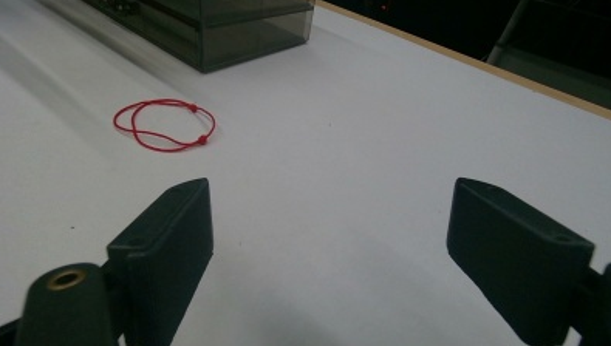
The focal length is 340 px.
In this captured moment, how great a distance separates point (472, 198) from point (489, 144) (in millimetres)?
194

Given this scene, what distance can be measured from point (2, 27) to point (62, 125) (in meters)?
0.16

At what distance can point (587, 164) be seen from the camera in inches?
10.08

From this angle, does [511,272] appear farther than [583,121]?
No

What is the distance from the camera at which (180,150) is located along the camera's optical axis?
19.3 cm

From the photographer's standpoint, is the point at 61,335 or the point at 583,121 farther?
the point at 583,121

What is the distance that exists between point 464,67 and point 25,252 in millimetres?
402

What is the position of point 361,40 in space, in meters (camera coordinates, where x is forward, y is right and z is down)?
(0.382, 0.063, -0.150)

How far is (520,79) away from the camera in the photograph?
0.43 metres

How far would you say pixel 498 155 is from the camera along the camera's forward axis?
9.64 inches

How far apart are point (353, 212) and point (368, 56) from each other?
0.22 metres

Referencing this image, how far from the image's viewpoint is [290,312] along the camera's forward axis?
13.2cm

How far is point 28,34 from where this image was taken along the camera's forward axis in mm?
270

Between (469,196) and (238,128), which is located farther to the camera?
(238,128)

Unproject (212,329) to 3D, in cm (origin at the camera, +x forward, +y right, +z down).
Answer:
(12.2, -3.4, 5.8)

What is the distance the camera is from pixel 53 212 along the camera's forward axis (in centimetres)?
14.9

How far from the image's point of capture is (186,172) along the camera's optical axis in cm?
18.2

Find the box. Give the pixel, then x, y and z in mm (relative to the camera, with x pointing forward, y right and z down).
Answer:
[231, 30], at (263, -58, -112)
